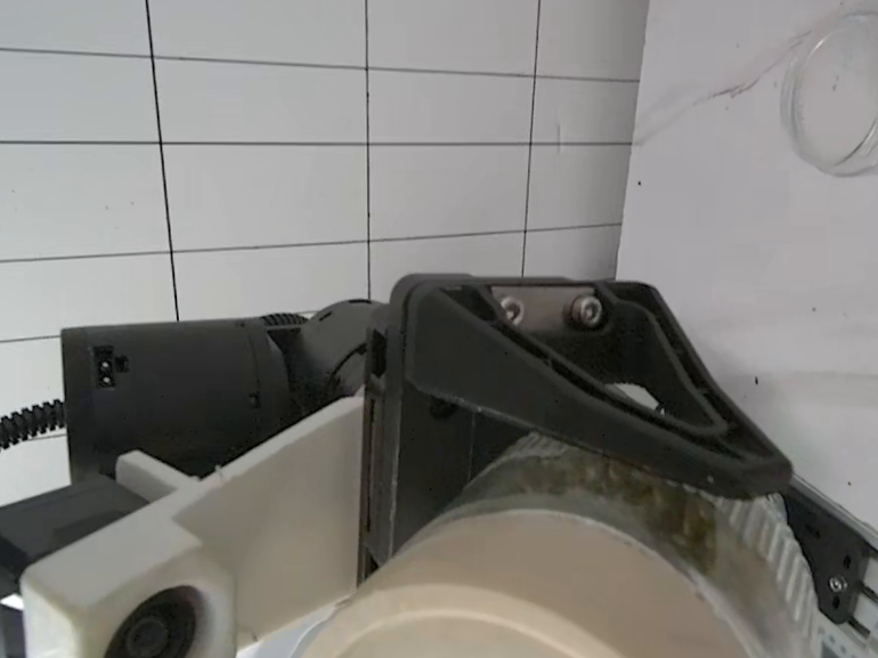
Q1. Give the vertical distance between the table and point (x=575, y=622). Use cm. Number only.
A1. 41.3

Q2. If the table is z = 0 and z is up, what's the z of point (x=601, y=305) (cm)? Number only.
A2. 35.6

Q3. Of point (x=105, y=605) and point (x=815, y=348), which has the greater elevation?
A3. point (x=105, y=605)

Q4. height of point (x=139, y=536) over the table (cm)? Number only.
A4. 46.4

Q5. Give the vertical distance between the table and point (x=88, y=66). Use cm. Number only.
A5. 48.0

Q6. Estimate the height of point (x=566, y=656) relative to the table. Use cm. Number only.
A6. 41.4

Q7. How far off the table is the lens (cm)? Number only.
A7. 45.8

